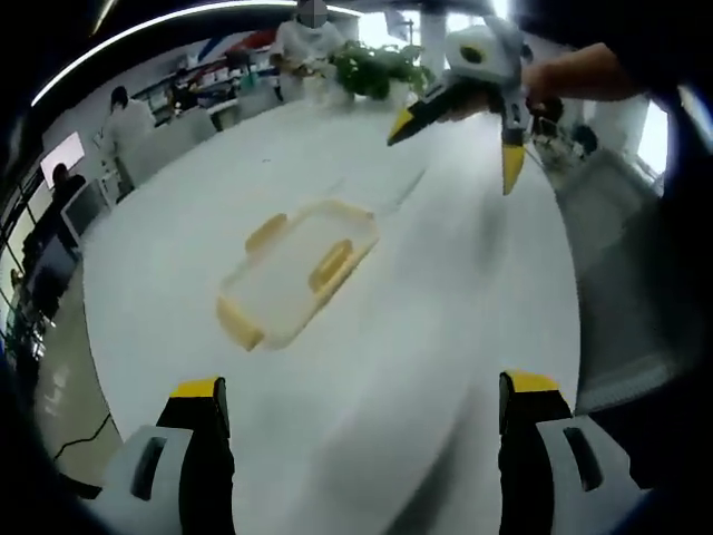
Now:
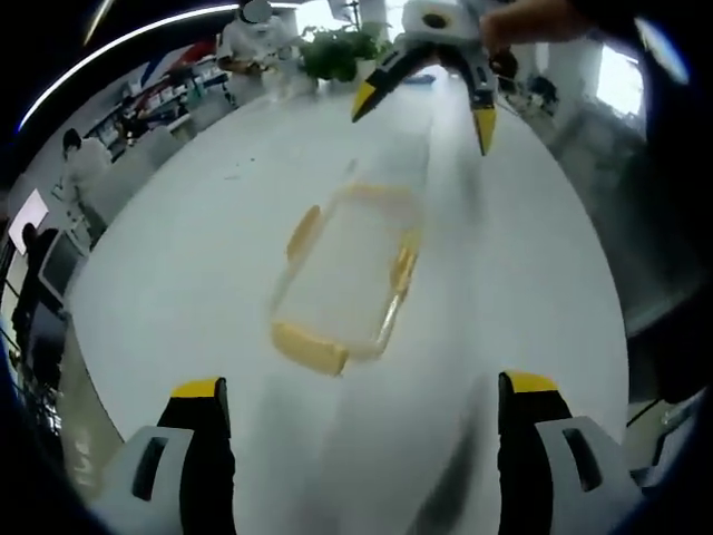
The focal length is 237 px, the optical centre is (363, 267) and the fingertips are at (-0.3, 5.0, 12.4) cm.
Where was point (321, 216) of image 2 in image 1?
[288, 223]
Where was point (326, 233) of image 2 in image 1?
[289, 238]
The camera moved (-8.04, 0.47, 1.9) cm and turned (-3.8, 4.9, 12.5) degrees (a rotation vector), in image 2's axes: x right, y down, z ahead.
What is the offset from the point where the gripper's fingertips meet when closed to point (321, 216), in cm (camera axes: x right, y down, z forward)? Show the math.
In image 1: (288, 223)
Lens distortion: small
Corrected for the turn = (288, 223) rotated by (3.8, -4.9, -12.5) degrees = (254, 225)
Disparity in x = 254 - 321 = -67 px
Pixels from centre = 254 - 363 = -109 px
Depth = (focal length * move right - pixels from centre * move ahead) / disparity = (237 * (-8.04) - (-109) * 1.9) / (-67) = (-1905.48 - (-207.1)) / (-67) = -1698.38 / (-67) = 25.3 cm
Right of the camera ~ -4.7 cm
Down from the camera ~ -5.6 cm
From the fingertips = (right, down, depth) - fingertips = (-4.7, -5.6, 25.3) - (-0.3, 5.0, 12.4) = (-4.4, -10.6, 12.9) cm
Is that point where the fingertips would close? no
